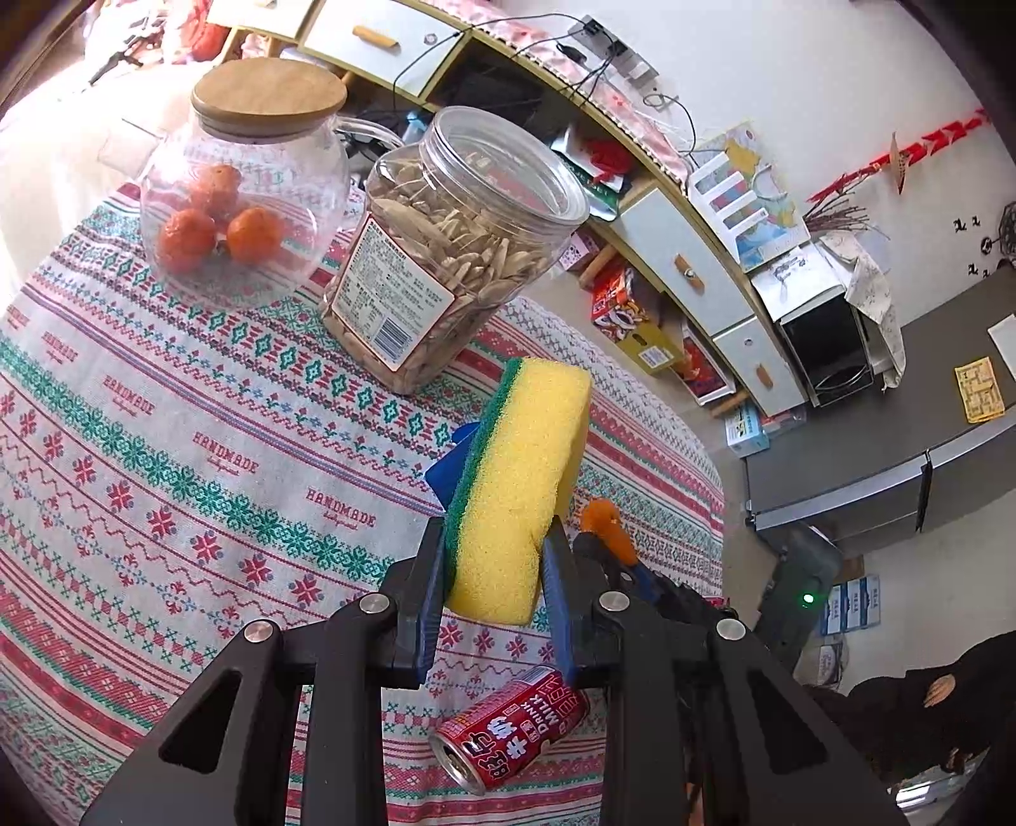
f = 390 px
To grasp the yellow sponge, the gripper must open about 4 cm.
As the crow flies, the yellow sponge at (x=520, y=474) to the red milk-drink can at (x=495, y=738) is 16 cm.
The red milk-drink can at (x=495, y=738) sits 16 cm from the camera.
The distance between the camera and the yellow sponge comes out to 12 cm.
